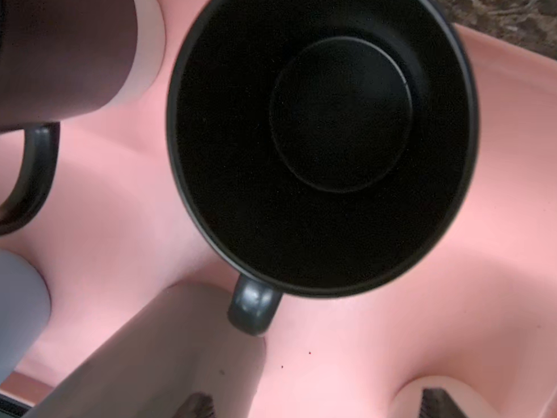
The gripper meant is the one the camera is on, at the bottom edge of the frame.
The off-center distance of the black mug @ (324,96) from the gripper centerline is 0.5 centimetres right.
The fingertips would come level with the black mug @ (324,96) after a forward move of 11.5 centimetres.
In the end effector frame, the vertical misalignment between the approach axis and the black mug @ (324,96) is 4.6 centimetres up.
